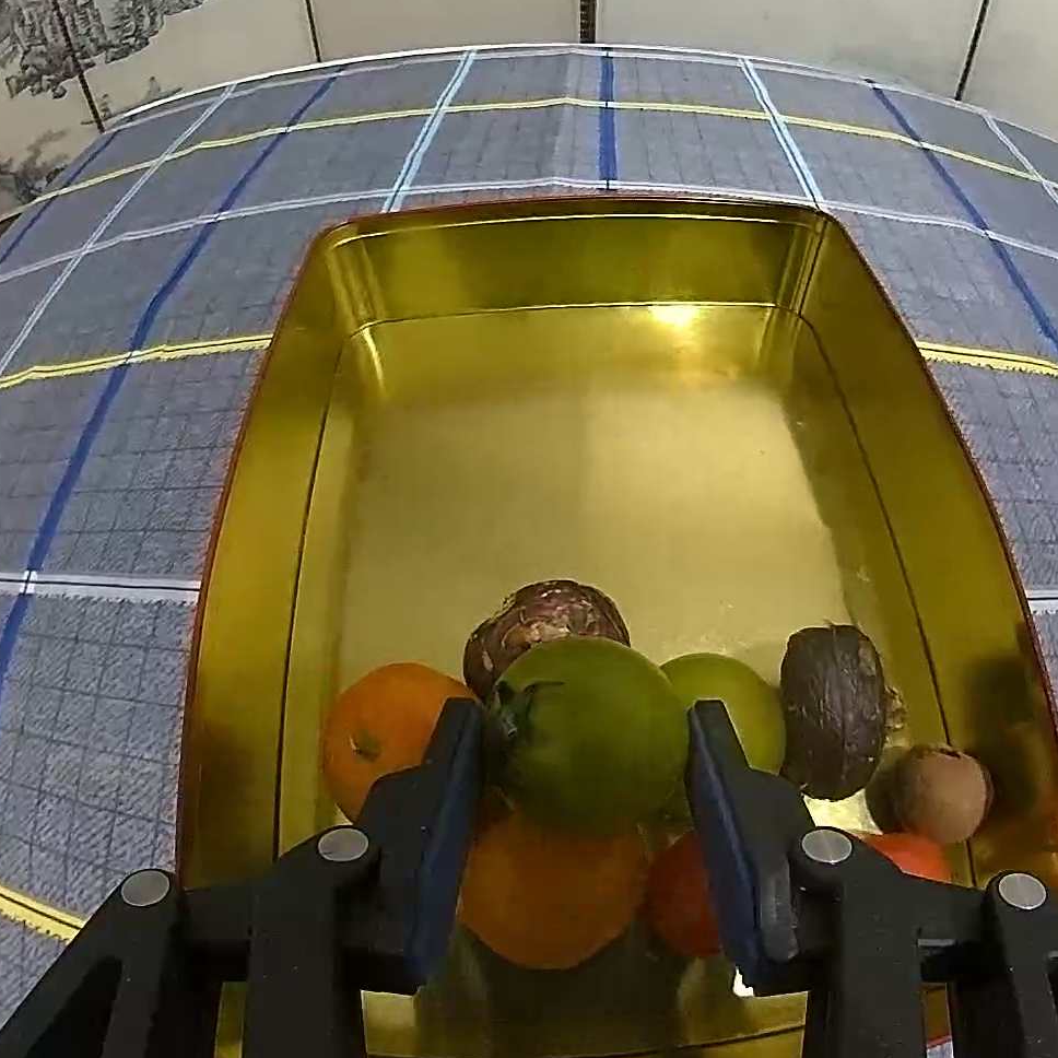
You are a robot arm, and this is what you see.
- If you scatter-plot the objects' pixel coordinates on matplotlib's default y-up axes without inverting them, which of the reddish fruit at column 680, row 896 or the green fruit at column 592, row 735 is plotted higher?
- the reddish fruit
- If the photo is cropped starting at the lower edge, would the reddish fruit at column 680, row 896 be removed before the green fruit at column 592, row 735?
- yes
